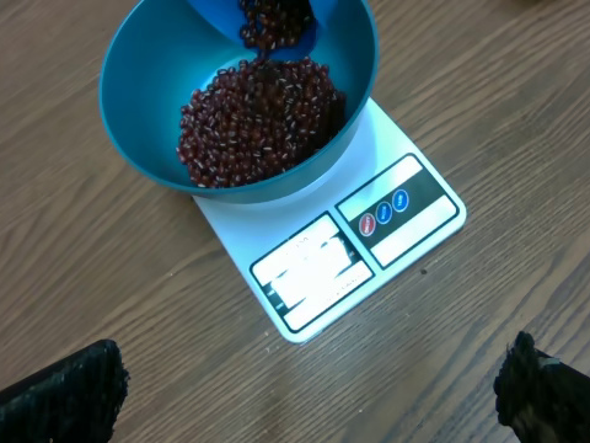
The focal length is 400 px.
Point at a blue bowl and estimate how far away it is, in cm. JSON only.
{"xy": [169, 51], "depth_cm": 27.6}
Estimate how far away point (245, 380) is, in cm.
27.0
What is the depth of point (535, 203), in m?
0.281
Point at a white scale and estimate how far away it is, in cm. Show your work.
Location: (320, 244)
Endpoints: (242, 275), (425, 157)
Apparent size = √((425 - 242)² + (275 - 157)²) = 218 px
Physical size ≈ 15.2 cm
Distance from the camera = focal length × physical size / apparent size = 400 × 15.2 / 218 = 27.9 cm
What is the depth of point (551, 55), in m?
0.316
